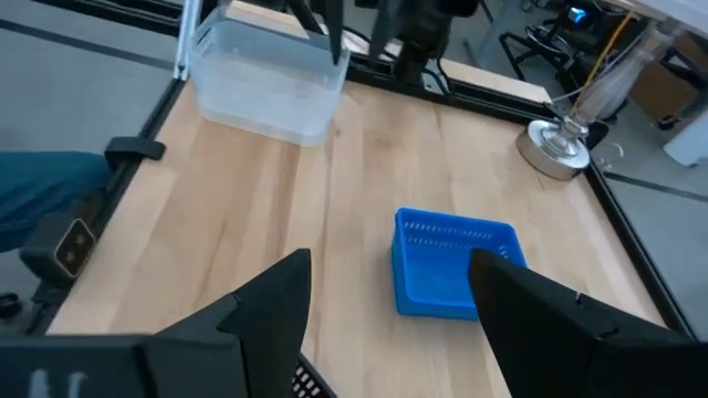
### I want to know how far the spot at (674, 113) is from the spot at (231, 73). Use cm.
351.8 centimeters.

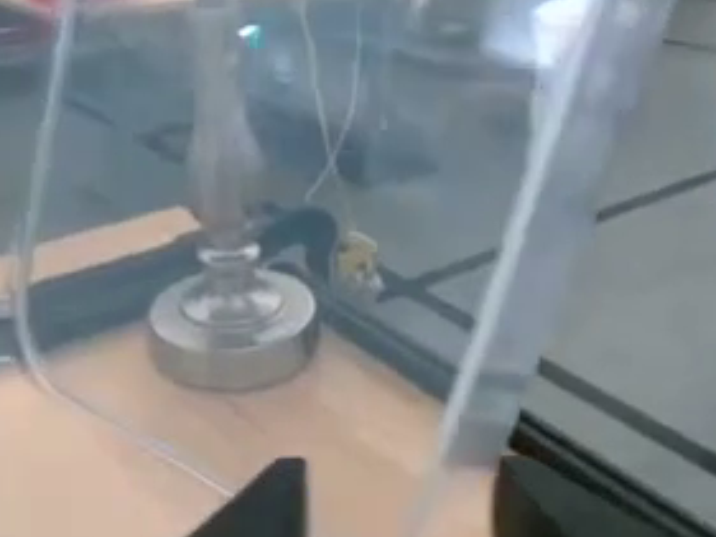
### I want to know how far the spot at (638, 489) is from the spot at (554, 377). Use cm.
152.8 centimeters.

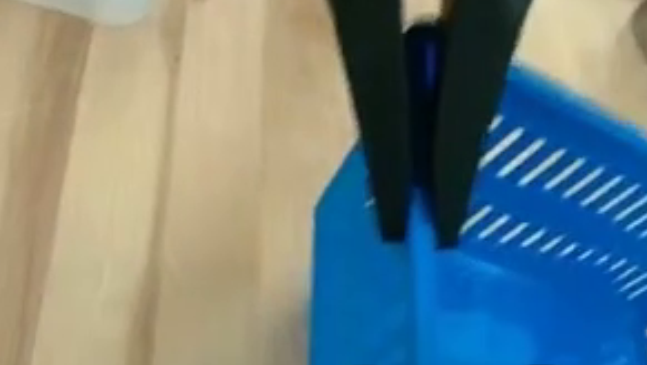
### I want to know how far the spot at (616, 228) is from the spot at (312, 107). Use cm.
22.3 centimeters.

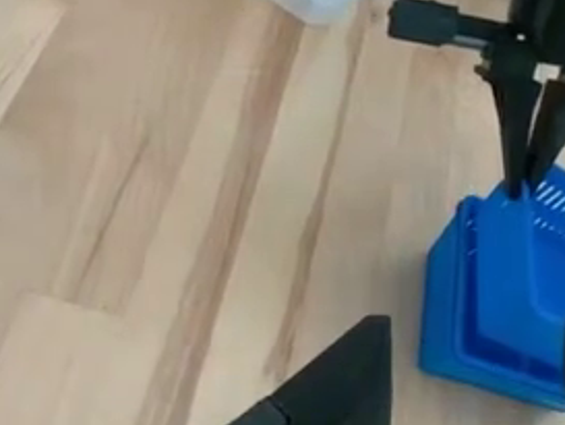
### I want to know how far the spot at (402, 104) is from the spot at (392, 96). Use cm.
1.0 centimeters.

